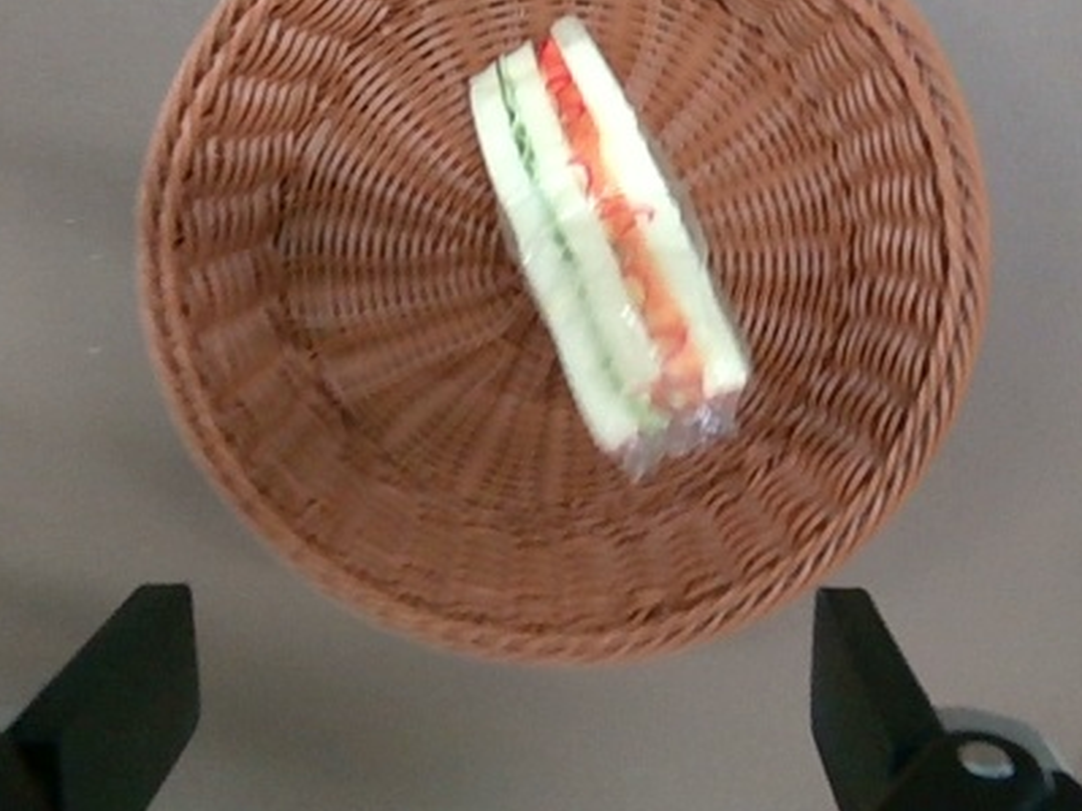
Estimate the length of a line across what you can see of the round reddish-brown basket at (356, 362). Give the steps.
Physical size ≈ 28.8 cm
Edges: (142, 248), (985, 248)
Apparent size = 985 - 142 = 843 px
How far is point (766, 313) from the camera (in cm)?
40.7
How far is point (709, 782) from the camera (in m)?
0.468
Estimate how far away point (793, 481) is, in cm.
40.5
